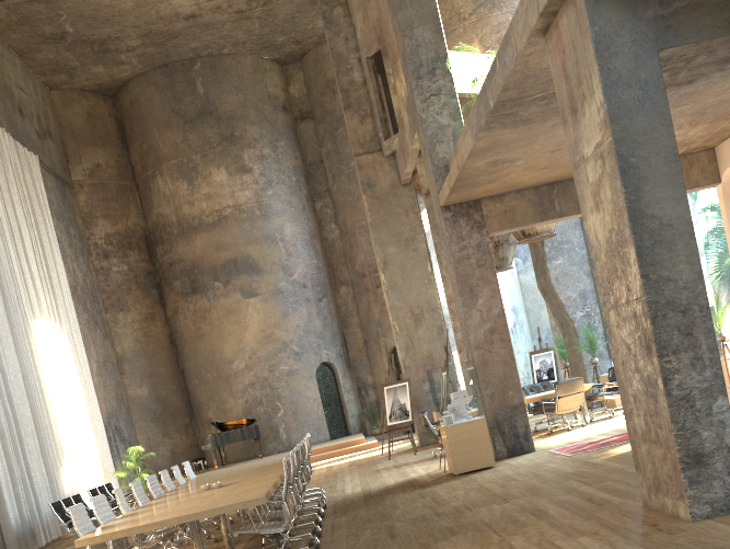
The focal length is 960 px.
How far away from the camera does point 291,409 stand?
27.5 metres

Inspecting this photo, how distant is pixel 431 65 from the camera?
1486cm

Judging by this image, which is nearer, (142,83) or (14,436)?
(14,436)

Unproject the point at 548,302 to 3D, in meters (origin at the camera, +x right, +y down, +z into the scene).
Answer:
(4.20, 0.64, 22.05)

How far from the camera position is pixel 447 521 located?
9.26m

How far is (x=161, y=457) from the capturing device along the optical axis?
27.7m

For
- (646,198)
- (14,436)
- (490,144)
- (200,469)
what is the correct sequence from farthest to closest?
(200,469) > (14,436) > (490,144) > (646,198)

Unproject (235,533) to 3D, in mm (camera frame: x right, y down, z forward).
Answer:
(-1146, 2250, 8280)

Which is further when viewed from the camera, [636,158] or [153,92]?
[153,92]

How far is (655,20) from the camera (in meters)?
6.96

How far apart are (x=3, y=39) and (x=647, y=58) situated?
69.8 feet

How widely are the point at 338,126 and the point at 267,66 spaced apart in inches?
106

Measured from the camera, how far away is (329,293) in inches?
1157

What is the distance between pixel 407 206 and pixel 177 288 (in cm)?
958

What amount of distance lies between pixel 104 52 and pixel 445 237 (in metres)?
15.5

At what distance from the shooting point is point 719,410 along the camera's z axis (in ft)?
21.7

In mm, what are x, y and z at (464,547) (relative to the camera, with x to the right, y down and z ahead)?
(807, 2208, 7606)

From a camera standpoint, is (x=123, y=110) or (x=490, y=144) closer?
(x=490, y=144)

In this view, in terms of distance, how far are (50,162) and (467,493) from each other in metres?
18.7

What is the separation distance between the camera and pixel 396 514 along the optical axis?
10.6 metres

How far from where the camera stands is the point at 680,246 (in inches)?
266

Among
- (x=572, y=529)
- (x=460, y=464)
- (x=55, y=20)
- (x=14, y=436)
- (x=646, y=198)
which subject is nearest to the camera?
(x=646, y=198)

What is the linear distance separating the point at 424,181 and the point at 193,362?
31.7 ft
